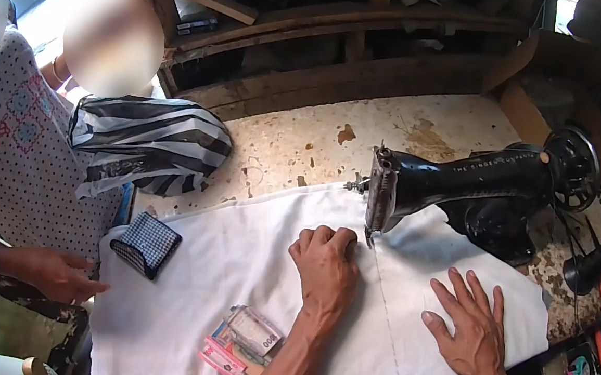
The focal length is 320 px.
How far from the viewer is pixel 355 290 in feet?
1.348

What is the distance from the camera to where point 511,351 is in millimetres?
347

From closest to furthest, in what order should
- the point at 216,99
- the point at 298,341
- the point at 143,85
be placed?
1. the point at 298,341
2. the point at 143,85
3. the point at 216,99

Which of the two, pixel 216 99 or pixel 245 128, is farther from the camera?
pixel 216 99

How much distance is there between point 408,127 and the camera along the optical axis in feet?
2.043

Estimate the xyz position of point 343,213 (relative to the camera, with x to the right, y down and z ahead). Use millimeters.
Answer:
(69, 42, 518)

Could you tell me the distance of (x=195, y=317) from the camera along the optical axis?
0.429 metres

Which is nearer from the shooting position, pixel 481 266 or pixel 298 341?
pixel 298 341

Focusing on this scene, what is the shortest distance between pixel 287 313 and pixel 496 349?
30.0cm

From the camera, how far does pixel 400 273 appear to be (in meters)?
0.446

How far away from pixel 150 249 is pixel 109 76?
0.364m

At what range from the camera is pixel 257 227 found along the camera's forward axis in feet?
1.672

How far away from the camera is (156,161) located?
0.489 meters

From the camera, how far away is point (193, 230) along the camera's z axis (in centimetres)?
52.5

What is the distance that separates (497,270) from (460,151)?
0.257 m

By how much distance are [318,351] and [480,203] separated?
14.11 inches

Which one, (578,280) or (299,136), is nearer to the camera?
(578,280)

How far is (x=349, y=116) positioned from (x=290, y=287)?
0.373 meters

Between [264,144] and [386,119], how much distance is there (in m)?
0.255

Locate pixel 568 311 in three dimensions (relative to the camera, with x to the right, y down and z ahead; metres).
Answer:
(0.451, 0.192, 0.365)

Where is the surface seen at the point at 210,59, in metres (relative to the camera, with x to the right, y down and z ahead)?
(-0.205, -0.299, 0.671)

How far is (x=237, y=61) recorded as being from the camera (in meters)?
0.731

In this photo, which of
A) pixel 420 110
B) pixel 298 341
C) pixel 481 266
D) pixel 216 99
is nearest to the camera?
pixel 298 341
